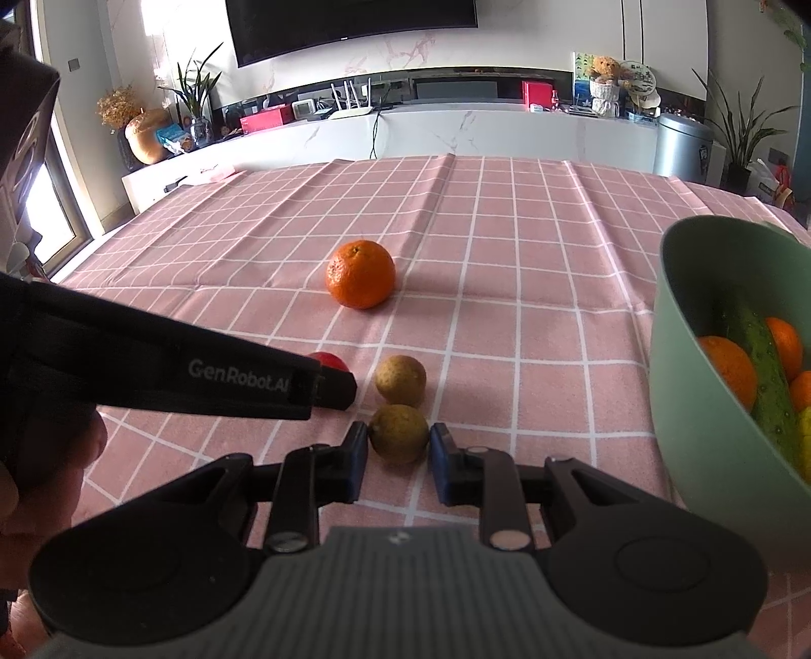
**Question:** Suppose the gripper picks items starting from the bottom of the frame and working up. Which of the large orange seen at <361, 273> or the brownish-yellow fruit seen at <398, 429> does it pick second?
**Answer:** the large orange

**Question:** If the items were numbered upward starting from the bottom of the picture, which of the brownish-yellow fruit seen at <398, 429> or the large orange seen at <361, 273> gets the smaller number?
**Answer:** the brownish-yellow fruit

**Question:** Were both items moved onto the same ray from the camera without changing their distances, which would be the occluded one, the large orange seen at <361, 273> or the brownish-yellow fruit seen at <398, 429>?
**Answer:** the large orange

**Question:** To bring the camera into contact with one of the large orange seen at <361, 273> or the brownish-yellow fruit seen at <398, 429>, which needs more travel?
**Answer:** the large orange

